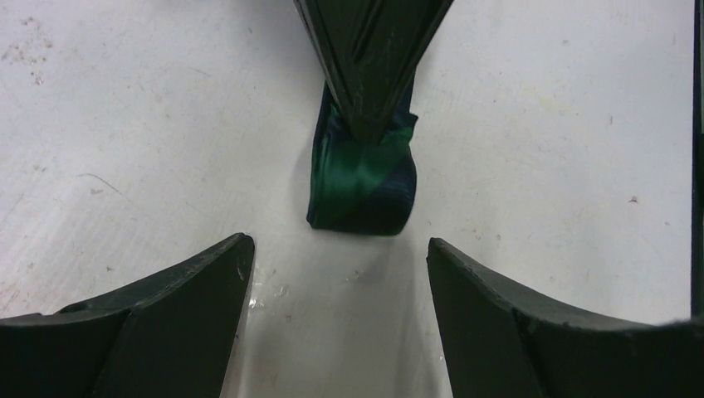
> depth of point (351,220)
~14 centimeters.
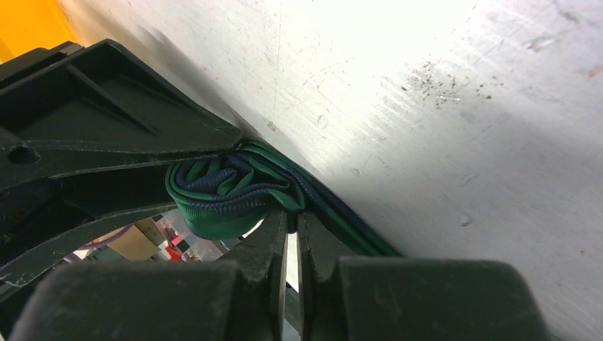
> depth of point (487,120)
~7 centimeters.
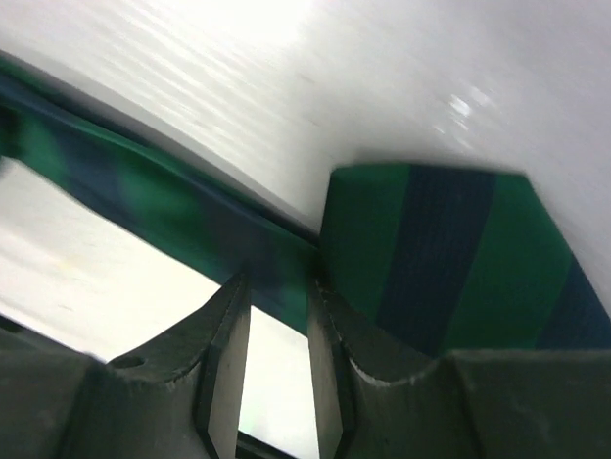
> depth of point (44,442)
~3 centimeters.
